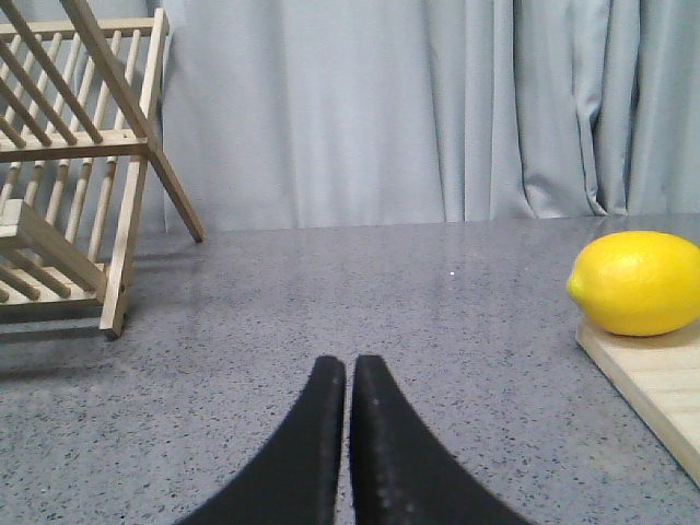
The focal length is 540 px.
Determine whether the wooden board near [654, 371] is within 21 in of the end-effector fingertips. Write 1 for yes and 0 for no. 1
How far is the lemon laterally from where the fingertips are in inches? right by 6.5
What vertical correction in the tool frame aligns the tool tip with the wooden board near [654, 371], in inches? down by 4.0
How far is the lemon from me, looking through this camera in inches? 12.4
